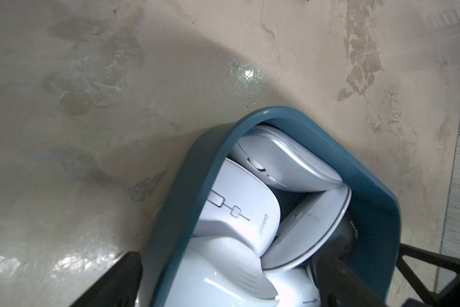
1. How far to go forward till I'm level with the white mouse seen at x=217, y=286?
It's 8 mm.
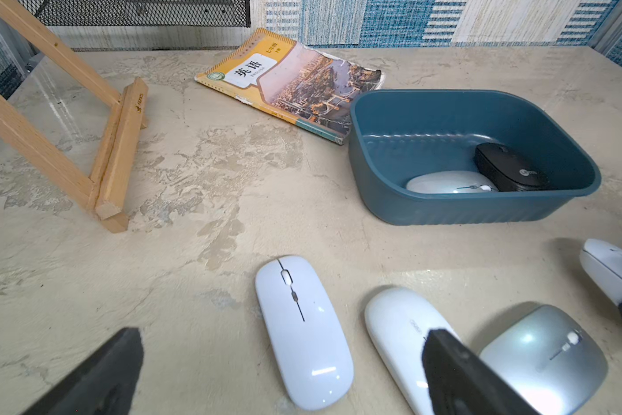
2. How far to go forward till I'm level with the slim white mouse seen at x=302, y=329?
It's 88 mm.
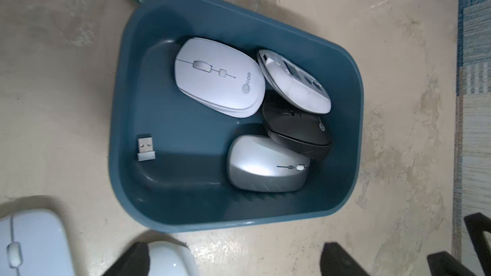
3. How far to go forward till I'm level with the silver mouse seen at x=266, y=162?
It's 132 mm.
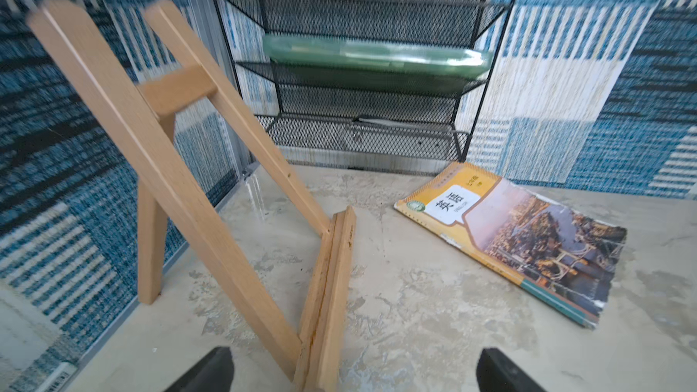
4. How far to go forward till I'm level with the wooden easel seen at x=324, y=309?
It's 99 mm.
